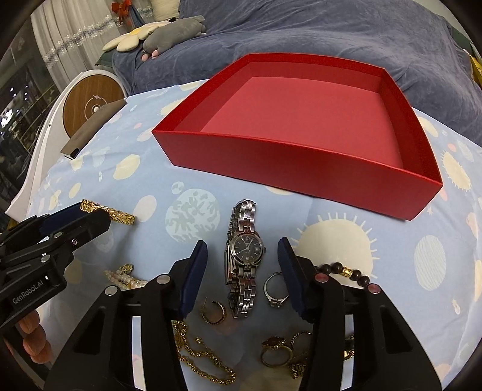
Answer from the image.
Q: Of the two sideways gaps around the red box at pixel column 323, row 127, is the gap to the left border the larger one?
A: Yes.
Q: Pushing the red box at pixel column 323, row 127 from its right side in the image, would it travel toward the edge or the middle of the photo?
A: The middle.
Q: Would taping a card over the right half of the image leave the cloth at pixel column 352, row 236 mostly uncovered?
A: No.
